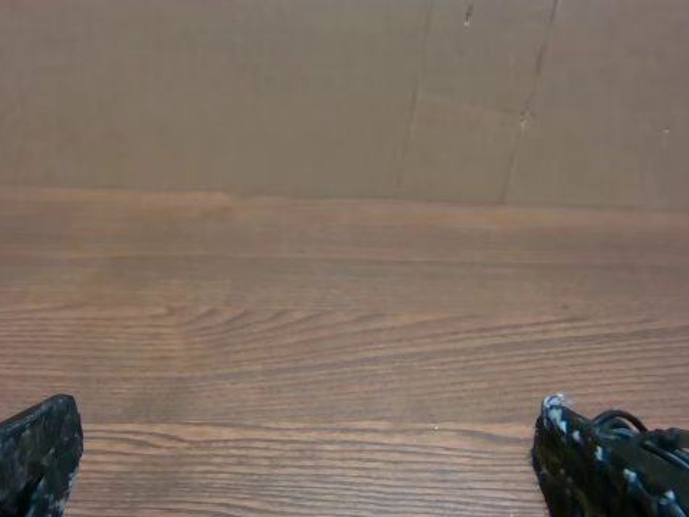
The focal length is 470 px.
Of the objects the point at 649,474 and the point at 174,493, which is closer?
the point at 649,474

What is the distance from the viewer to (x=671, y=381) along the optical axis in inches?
14.62

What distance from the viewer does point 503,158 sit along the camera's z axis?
628 millimetres

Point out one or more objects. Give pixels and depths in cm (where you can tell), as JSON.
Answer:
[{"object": "cardboard wall", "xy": [313, 86], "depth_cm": 55.5}, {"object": "cables", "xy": [658, 434]}]

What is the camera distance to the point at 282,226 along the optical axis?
0.537 metres

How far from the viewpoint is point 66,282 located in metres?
0.404

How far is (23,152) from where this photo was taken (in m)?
0.550

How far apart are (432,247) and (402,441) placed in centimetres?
26.9

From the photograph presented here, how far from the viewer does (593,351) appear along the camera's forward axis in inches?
15.47

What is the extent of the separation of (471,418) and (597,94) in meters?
0.481

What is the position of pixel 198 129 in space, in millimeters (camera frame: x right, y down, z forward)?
(-179, -158, 562)

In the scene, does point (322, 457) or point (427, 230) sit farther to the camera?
point (427, 230)

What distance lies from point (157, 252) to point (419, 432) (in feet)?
1.018

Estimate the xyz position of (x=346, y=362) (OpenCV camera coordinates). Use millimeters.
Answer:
(1, 78, 352)

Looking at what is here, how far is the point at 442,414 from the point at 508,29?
454mm

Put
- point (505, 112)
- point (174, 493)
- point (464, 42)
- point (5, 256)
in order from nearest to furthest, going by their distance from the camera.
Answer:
point (174, 493) < point (5, 256) < point (464, 42) < point (505, 112)

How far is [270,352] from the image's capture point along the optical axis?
35.3 centimetres

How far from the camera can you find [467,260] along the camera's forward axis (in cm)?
50.6
